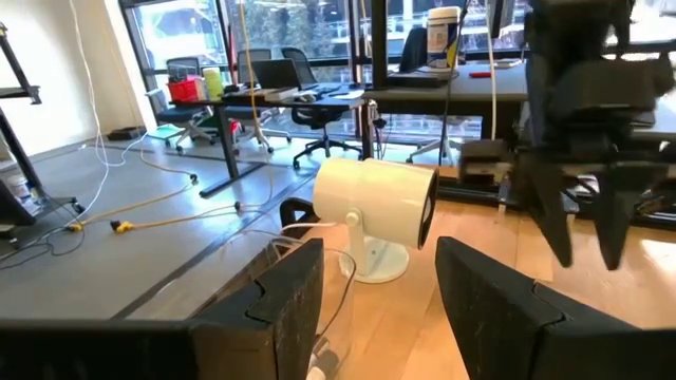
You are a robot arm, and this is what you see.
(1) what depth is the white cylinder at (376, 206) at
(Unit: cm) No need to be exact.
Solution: About 42cm from the camera.
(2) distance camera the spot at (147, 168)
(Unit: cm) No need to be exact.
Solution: 349cm.
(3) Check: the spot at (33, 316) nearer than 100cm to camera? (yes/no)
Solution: no
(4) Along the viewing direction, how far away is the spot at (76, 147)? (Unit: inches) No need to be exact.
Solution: 159in from the camera.
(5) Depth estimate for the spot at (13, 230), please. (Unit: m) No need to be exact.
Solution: Roughly 2.37m.
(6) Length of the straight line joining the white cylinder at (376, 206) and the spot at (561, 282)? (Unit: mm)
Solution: ~270mm
